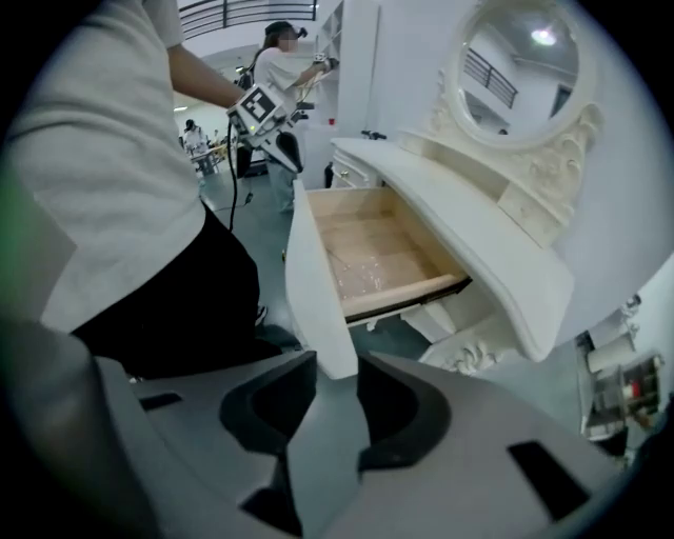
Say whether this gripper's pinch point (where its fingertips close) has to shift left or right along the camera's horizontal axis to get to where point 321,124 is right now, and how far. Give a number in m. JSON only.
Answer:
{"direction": "left", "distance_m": 0.170}

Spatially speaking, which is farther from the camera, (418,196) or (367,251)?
(367,251)

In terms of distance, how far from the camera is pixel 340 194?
1.258 ft

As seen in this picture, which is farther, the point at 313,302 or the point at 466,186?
the point at 466,186

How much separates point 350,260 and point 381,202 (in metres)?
0.224

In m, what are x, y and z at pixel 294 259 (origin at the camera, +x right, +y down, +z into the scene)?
(-0.053, -0.014, 0.184)

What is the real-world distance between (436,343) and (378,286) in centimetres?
18.5

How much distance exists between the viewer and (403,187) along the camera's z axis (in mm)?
286

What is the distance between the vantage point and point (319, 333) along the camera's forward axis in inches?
5.26

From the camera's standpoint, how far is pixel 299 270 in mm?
174

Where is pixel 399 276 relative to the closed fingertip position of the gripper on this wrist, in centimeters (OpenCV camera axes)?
(13.1, -4.3, 20.5)

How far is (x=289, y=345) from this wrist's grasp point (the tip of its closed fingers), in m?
0.809

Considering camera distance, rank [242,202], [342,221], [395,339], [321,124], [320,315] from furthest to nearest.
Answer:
1. [242,202]
2. [321,124]
3. [395,339]
4. [342,221]
5. [320,315]

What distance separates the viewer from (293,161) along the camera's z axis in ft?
0.966

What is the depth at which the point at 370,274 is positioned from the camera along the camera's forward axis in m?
0.312

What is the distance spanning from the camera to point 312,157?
111.4 centimetres

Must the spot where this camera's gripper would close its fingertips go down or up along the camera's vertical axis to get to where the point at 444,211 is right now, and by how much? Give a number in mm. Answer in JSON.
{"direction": "up", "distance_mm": 156}

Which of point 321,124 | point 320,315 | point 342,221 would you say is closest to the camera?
point 320,315

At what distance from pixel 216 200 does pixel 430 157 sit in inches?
94.47

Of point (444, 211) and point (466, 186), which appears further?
point (466, 186)

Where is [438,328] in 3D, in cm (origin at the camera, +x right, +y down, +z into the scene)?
(20.1, 11.5, 27.9)

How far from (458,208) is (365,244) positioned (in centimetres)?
20.8

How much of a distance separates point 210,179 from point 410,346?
3825 mm

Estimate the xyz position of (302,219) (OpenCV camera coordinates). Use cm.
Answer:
(-5.6, -8.1, 23.6)

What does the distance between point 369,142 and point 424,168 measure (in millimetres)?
381

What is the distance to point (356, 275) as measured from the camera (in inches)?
12.14

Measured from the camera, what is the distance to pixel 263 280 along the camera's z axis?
1.066 m
